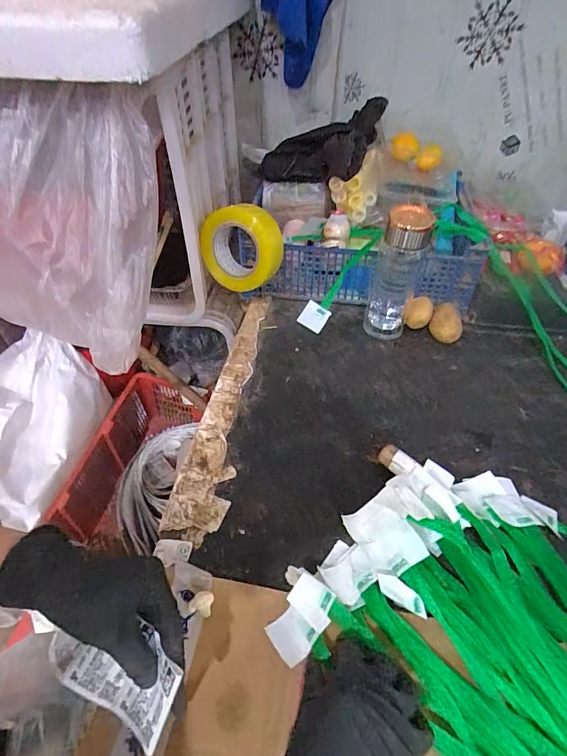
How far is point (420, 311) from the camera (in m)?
0.655
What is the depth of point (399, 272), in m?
0.584
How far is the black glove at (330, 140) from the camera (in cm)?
69.1
